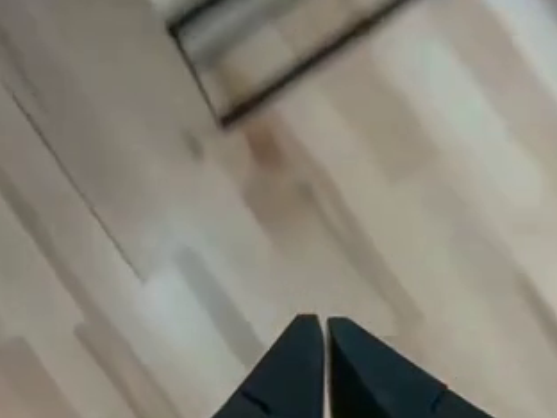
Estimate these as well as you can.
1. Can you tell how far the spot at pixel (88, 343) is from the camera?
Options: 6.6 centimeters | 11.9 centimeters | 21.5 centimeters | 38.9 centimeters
38.9 centimeters
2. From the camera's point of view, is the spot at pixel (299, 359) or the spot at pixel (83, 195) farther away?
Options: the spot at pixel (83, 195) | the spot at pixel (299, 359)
the spot at pixel (83, 195)
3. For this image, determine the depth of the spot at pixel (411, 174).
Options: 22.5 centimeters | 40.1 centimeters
40.1 centimeters
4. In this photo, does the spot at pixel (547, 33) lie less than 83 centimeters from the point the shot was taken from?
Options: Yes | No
Yes
